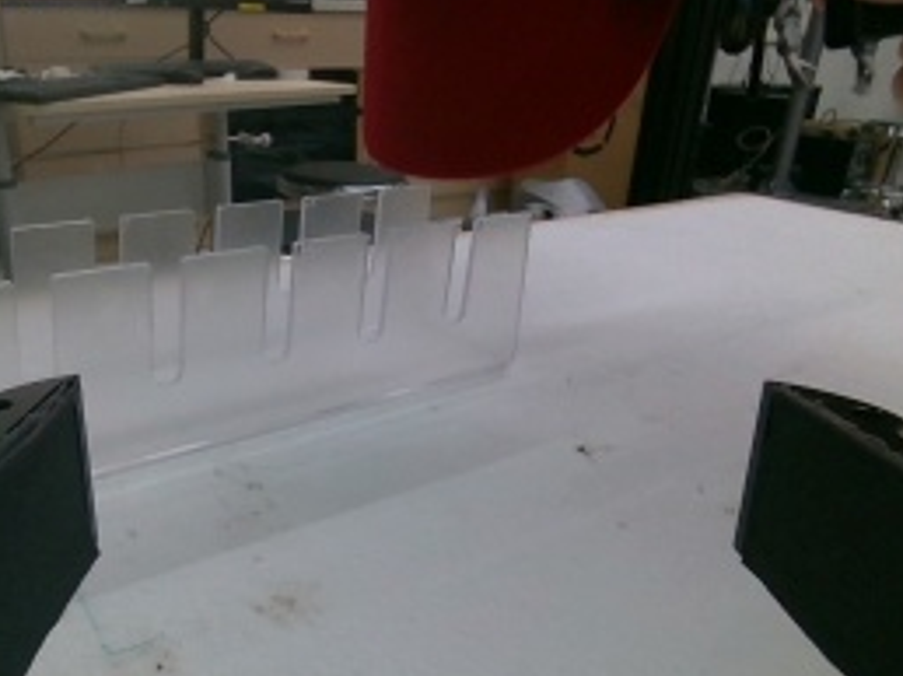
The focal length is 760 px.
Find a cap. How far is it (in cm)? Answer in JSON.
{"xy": [512, 50], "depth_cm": 26.4}
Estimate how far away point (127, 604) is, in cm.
19.2
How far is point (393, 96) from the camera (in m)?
0.29
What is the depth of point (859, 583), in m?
0.08
